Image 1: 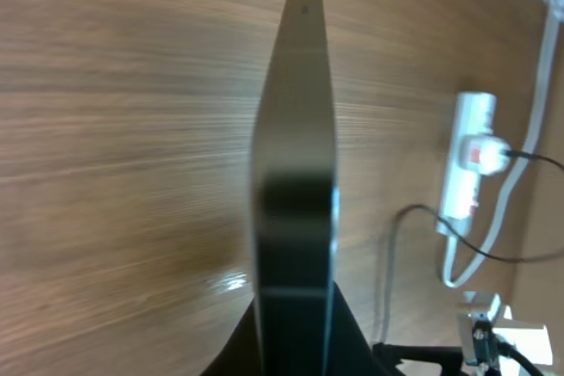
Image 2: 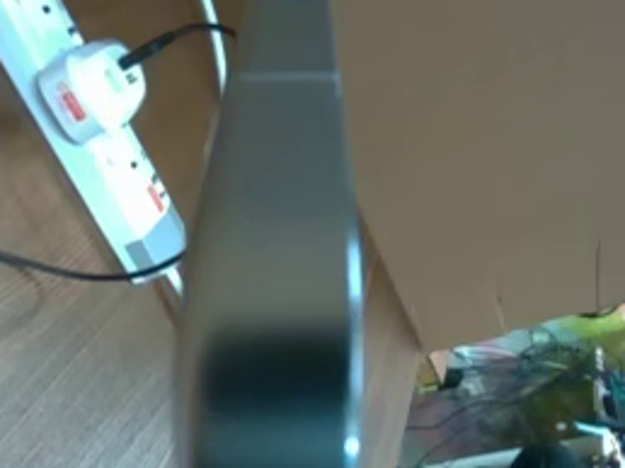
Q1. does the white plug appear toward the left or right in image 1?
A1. Right

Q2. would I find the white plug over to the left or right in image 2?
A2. Left

